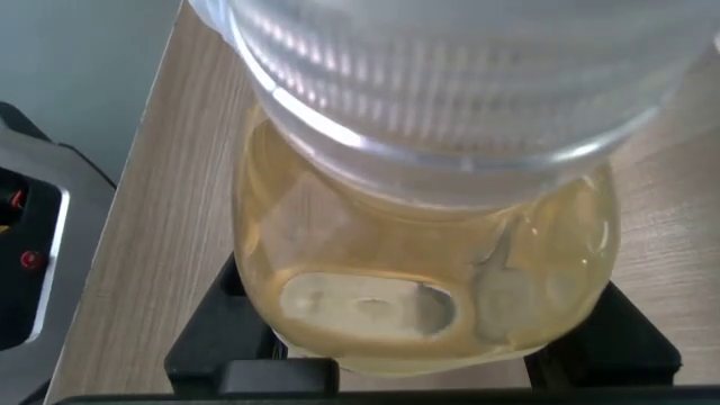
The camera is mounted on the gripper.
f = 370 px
The surface at (659, 145) further away than the surface at (162, 236)?
yep

Compare the depth of the surface at (179, 240) and the surface at (649, 227). Which is farther? Tell me briefly.
The surface at (649, 227) is further.

distance camera the surface at (111, 222)
Tell me briefly.
I'd estimate 9.4 in.

Is the surface at (136, 164) out past 20 in from the camera?
nope

How far is the surface at (136, 164) to the surface at (179, 240)? Tell me briefly.
Looks like 2.5 in.

Distance, the surface at (214, 190) to the surface at (162, 236)? Tell me briefly.
2.0 in or so.

Where along the depth axis is the surface at (214, 190), counting from the camera? Tell me briefly.
I'd estimate 11.1 in.

How far is the surface at (111, 222) away from the surface at (659, 145)? Tell me briefly.
Roughly 20.6 in.

